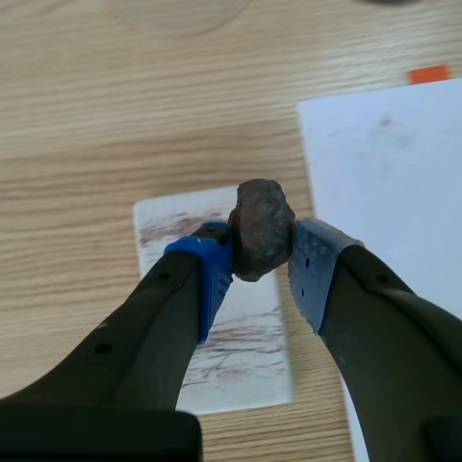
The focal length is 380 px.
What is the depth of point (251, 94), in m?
0.188
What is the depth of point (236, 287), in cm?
16.7
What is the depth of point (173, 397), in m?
0.102
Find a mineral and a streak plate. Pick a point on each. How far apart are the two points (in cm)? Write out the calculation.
Mineral: pixel (260, 226), depth: about 12.6 cm
Streak plate: pixel (248, 332), depth: about 16.5 cm
Difference in the image plane: about 4.5 cm
Depth difference = 16.5 - 12.6 = 3.9 cm
Straight-line distance = sqrt(difference in the image plane^2 + depth difference^2) = sqrt(4.5^2 + 3.9^2) = 6.0 cm
